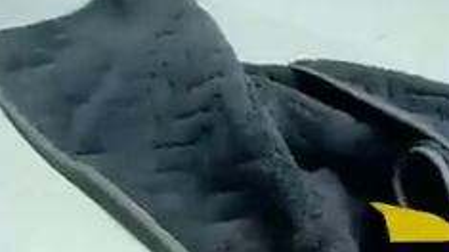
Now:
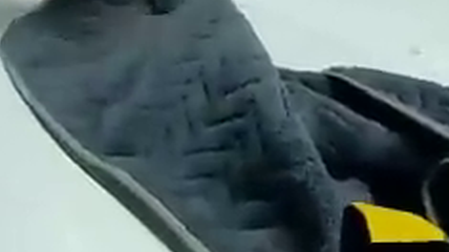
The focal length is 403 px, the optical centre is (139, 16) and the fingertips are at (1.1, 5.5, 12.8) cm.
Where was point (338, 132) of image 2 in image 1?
[305, 123]
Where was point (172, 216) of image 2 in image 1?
[143, 211]
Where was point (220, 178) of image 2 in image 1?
[189, 171]
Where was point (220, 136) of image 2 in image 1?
[187, 130]
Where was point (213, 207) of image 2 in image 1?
[182, 200]
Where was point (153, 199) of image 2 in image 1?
[124, 195]
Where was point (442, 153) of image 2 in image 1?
[410, 141]
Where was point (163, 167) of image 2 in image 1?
[132, 162]
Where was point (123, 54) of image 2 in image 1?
[91, 53]
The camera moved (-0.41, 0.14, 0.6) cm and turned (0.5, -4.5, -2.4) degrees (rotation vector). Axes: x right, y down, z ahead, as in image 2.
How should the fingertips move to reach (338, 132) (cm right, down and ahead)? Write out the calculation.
Same point in image 1: (305, 123)
Lens distortion: too large to triangulate
Depth by eye ≈ 19.9 cm
Right of the camera ≈ 11.1 cm
Down from the camera ≈ 6.5 cm
From the fingertips = (right, down, depth) - fingertips = (11.1, 6.5, 19.9) - (1.1, 5.5, 12.8) = (10.0, 1.0, 7.1) cm
If I closed now, would that point be between the fingertips? no
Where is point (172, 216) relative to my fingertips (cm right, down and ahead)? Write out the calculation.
Same point in image 1: (143, 211)
Lens distortion: too large to triangulate
Depth by eye ≈ 17.9 cm
Right of the camera ≈ 1.6 cm
Down from the camera ≈ 9.8 cm
From the fingertips = (right, down, depth) - fingertips = (1.6, 9.8, 17.9) - (1.1, 5.5, 12.8) = (0.5, 4.3, 5.1) cm
If I closed now, would that point be between the fingertips? no
